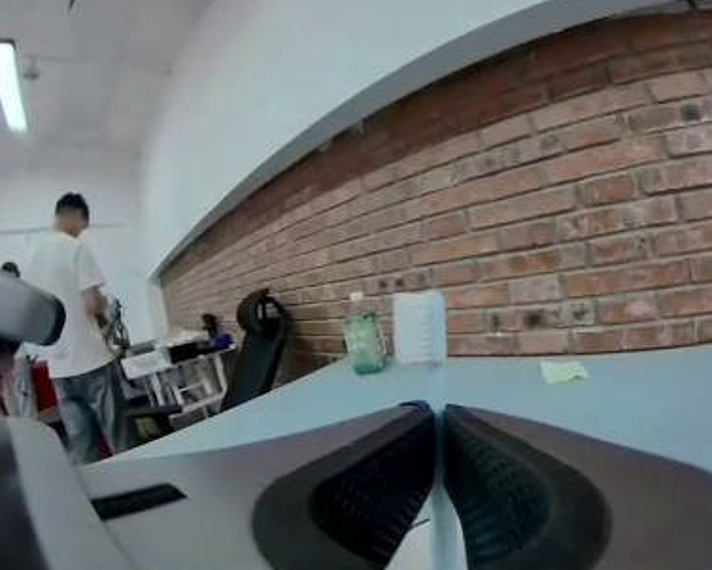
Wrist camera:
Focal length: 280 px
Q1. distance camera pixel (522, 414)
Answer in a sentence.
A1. From the viewpoint of this photo, pixel (522, 414) is 36.8 centimeters away.

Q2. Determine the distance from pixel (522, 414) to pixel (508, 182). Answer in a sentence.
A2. The segment joining pixel (522, 414) and pixel (508, 182) has a length of 46.3 centimeters.

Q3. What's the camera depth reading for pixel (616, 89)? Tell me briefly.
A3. Along the camera's viewing axis, pixel (616, 89) is 32.6 centimeters out.

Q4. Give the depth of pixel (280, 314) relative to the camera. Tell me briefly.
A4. From the lens, pixel (280, 314) is about 118.6 centimeters away.

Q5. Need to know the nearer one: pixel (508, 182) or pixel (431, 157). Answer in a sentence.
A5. In this photo, of pixel (508, 182) and pixel (431, 157), the one closer to the camera is pixel (508, 182).

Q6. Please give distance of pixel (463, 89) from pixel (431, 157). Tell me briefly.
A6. Between pixel (463, 89) and pixel (431, 157), the distance is 18.7 centimeters.

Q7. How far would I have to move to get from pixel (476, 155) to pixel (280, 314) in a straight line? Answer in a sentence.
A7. The direct distance between pixel (476, 155) and pixel (280, 314) works out to 93.8 centimeters.

